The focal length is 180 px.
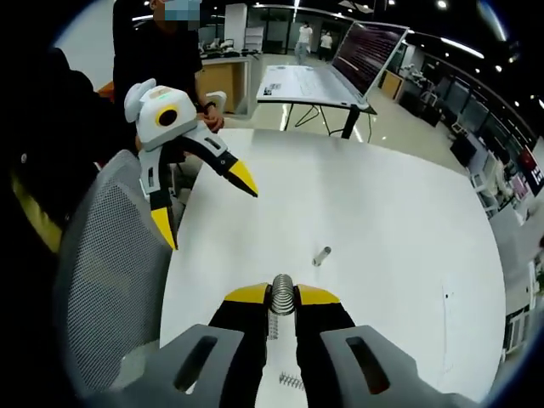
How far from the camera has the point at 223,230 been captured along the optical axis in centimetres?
30.4

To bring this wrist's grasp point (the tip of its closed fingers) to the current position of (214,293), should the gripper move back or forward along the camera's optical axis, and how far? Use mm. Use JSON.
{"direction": "forward", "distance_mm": 116}

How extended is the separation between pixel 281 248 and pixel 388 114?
11.756 ft

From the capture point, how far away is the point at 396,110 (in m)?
2.852

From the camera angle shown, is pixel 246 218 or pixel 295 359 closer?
pixel 295 359

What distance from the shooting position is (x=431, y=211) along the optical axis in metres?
0.373

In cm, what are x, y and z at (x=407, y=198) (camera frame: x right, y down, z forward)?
(34.2, -2.3, 38.8)

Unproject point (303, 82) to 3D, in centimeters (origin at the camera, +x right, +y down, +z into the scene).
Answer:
(6.9, -34.1, 40.1)

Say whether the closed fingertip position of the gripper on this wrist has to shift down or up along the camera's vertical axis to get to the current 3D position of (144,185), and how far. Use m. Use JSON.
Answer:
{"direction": "up", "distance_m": 0.087}

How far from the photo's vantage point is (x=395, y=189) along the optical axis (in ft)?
1.310

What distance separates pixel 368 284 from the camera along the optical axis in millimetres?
265

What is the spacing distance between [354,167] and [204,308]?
44.6 cm

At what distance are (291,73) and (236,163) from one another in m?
0.446

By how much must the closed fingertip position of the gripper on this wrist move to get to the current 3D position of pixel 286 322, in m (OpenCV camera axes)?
(0.007, 0.109, 0.102)

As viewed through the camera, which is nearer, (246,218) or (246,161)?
(246,218)

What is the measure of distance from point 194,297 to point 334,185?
1.155 ft

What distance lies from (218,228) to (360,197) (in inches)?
11.98

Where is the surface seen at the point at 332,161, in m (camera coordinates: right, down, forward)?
(0.137, -0.114, 0.430)

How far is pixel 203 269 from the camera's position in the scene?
261 mm

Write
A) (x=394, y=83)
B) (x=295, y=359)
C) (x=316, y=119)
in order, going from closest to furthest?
(x=295, y=359), (x=316, y=119), (x=394, y=83)

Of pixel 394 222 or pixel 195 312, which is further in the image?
pixel 394 222

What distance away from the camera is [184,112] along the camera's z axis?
16.3 centimetres

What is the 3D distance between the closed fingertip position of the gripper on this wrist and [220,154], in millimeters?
169

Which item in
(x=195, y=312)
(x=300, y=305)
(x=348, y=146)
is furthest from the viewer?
(x=348, y=146)

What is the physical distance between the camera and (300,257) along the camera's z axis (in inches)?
11.36

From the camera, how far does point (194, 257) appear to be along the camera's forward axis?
270mm

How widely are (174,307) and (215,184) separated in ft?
0.834
